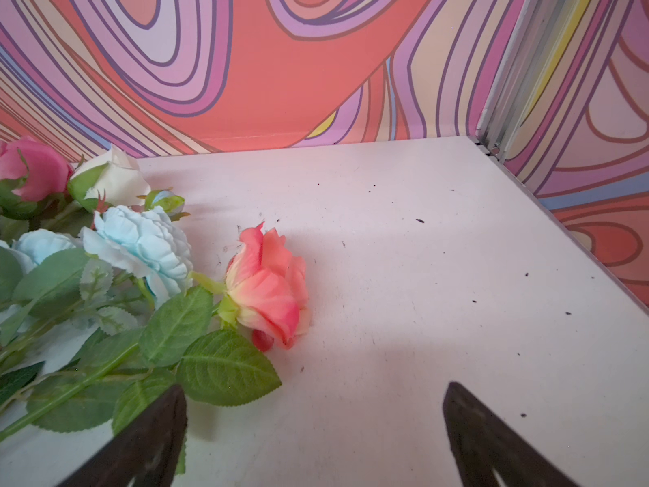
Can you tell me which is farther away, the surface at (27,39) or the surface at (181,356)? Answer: the surface at (27,39)
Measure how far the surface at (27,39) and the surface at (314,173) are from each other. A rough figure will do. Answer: 370mm
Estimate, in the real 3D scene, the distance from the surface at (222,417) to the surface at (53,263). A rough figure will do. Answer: 140mm
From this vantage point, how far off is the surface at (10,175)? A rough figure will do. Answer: 192mm
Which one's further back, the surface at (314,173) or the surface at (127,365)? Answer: the surface at (314,173)
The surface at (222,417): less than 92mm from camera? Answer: no
